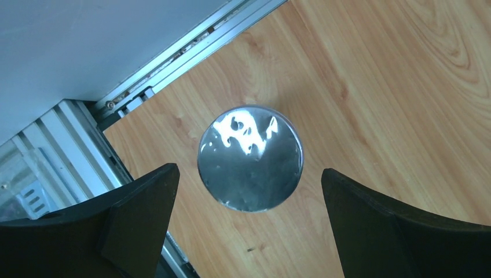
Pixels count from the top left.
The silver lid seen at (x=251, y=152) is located 0.026 metres from the end effector's fingertips.
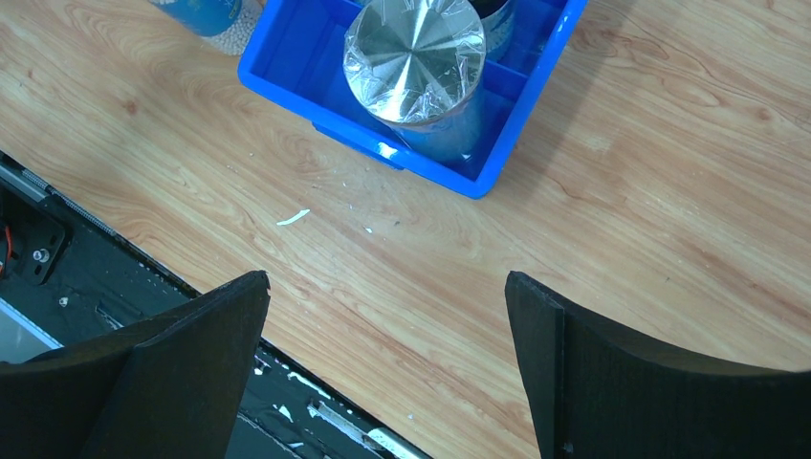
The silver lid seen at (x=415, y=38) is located 0.117 metres from the end effector's fingertips.
